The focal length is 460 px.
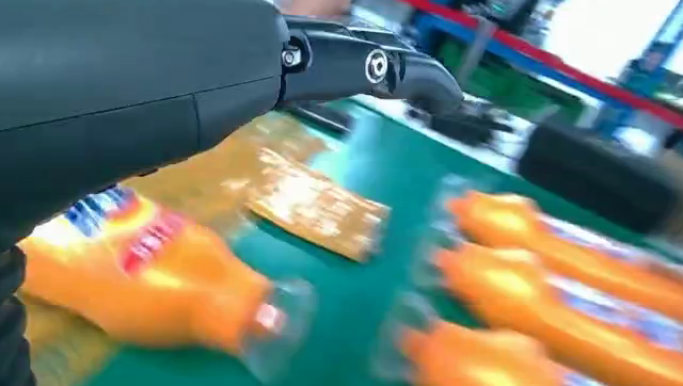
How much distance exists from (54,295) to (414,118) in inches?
25.42

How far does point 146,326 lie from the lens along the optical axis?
242 millimetres

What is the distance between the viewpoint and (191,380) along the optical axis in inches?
10.33

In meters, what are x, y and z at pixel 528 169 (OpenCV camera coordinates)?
(0.300, -0.038, 0.735)

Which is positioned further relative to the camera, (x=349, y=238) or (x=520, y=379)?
(x=349, y=238)

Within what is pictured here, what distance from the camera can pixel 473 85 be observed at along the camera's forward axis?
78.52 inches

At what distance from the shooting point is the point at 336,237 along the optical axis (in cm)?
41.8

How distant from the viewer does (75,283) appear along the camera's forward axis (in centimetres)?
24.3

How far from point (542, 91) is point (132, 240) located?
6.551 ft

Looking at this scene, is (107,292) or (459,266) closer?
(107,292)

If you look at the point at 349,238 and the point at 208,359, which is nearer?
the point at 208,359

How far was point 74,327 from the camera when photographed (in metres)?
0.265

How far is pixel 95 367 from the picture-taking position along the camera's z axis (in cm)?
25.0

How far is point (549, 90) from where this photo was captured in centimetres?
193.3

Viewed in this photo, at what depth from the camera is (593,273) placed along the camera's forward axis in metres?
0.426

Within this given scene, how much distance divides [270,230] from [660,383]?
31.7cm

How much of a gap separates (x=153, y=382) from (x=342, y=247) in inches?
7.70

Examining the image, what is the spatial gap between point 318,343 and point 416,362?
0.071 m

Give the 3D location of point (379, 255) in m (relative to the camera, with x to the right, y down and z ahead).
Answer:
(0.035, 0.059, 0.428)

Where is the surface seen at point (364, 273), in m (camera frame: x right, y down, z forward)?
(0.020, 0.070, 0.399)

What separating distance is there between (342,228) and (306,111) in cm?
27.8
